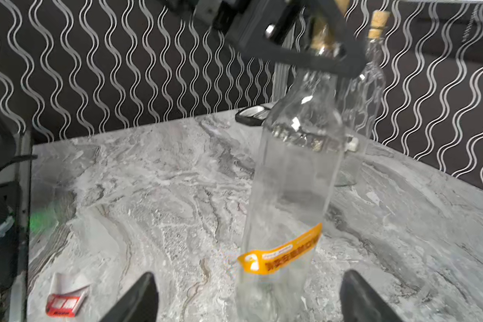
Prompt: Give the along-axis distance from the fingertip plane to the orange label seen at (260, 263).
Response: 81 millimetres

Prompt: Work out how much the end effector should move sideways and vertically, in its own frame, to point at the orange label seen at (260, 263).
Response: Right 7 millimetres, down 86 millimetres

